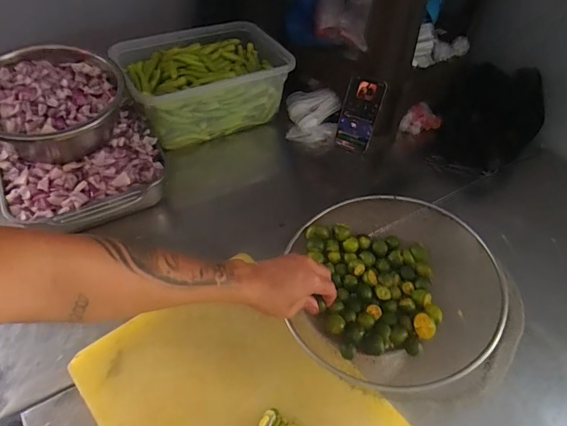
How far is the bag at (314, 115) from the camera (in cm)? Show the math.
Endpoints: (285, 105), (341, 105)
True size ≈ 13.2 cm
Size in pixels = 341 - 285 = 56 px
Focal length ≈ 410 px
Distance from the camera = focal length × true size / size in pixels = 410 × 13.2 / 56 = 96.6 cm
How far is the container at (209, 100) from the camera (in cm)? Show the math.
Endpoints: (134, 99), (294, 56)
True size ≈ 37.7 cm
Size in pixels = √((294 - 134)² + (99 - 56)²) = 166 px
Distance from the camera = focal length × true size / size in pixels = 410 × 37.7 / 166 = 93.1 cm
